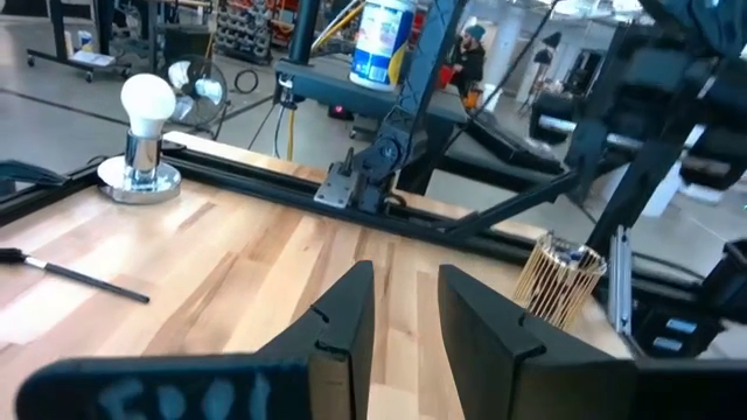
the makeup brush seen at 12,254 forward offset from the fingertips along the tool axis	21.8 cm
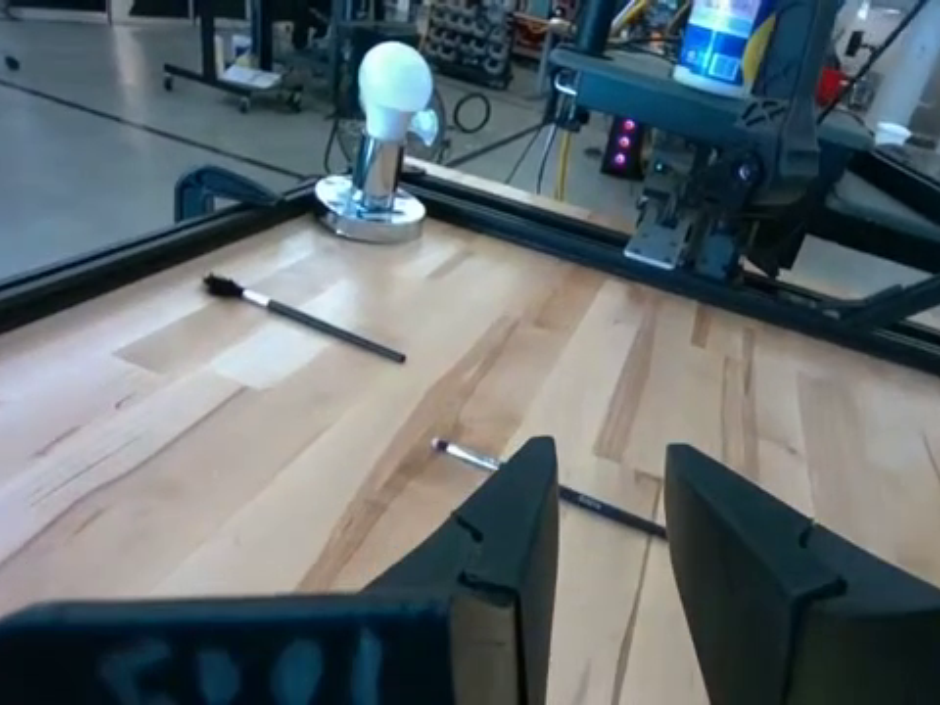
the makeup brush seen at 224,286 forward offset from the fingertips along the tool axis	31.3 cm
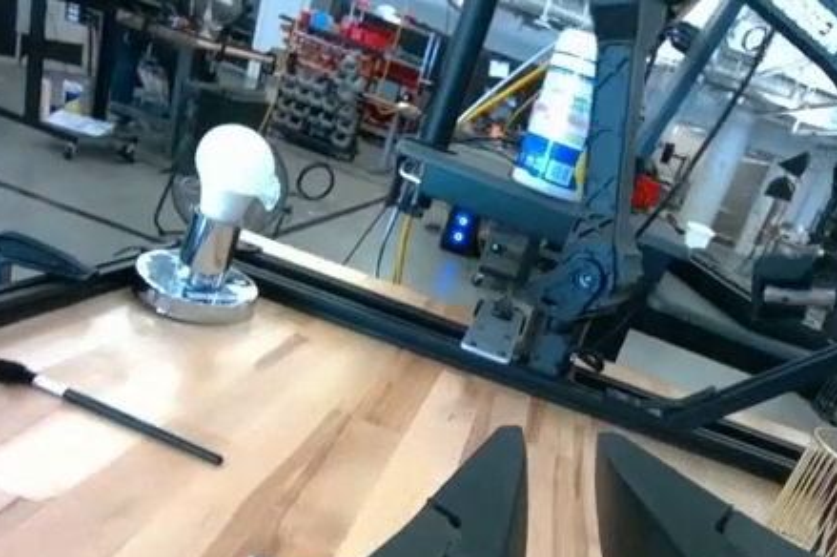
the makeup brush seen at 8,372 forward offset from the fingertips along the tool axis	23.5 cm
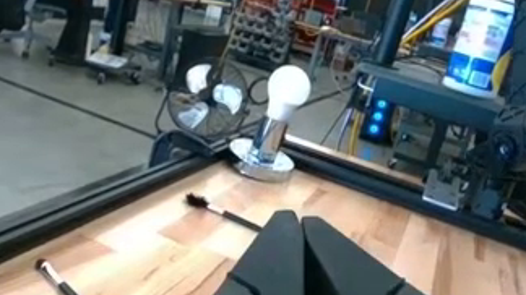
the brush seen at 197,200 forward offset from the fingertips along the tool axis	31.3 cm
